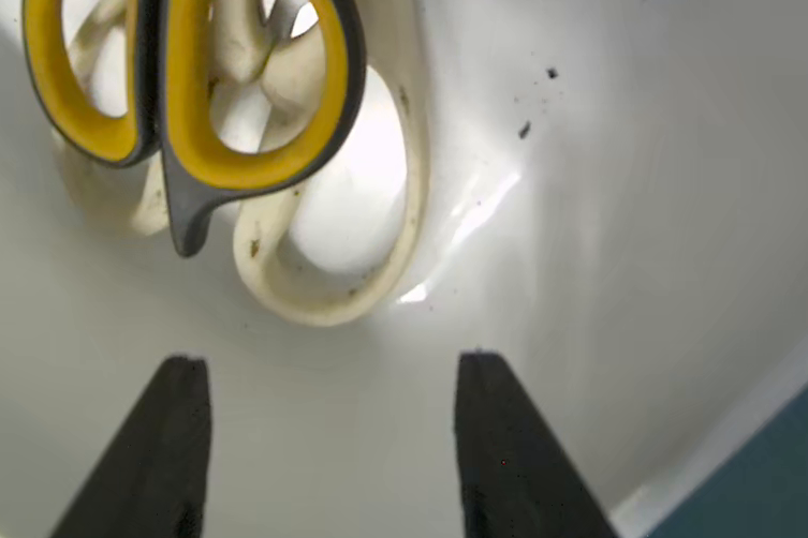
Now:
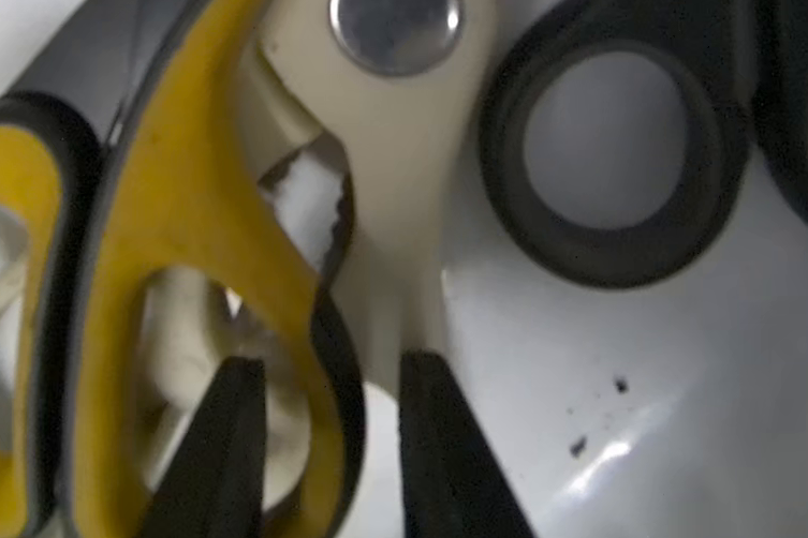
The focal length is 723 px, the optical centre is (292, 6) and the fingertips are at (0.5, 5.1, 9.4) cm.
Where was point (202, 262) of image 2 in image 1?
out of view
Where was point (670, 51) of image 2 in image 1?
out of view
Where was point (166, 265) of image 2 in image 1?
out of view
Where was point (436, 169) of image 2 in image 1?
out of view
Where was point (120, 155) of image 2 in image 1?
out of view
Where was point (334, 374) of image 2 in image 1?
[338, 3]
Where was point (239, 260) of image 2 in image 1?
out of view
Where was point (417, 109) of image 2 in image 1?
out of view
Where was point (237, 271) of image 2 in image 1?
out of view
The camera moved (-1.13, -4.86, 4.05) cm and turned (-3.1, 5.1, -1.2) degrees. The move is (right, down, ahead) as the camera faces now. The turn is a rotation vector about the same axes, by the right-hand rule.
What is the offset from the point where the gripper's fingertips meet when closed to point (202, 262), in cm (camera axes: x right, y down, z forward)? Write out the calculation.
In image 1: out of view, so can't triangulate
Depth by eye ≈ 8.2 cm
Right of the camera ≈ -1.0 cm
Down from the camera ≈ 2.7 cm
From the fingertips = (right, down, depth) - fingertips = (-1.0, 2.7, 8.2) - (0.5, 5.1, 9.4) = (-1.5, -2.4, -1.2) cm
Would closing now pinch that exact spot? no
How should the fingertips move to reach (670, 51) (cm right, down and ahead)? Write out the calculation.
In image 1: out of view, so can't triangulate
Depth by eye ≈ 8.9 cm
Right of the camera = (x - centre x) * depth / focal length = (670 - 292) * 8.9 / 723 = 4.7 cm
Down from the camera = (y - centre y) * depth / focal length = (51 - 6) * 8.9 / 723 = 0.6 cm
From the fingertips = (right, down, depth) - fingertips = (4.7, 0.6, 8.9) - (0.5, 5.1, 9.4) = (4.2, -4.5, -0.5) cm
Would closing now pinch that exact spot? no
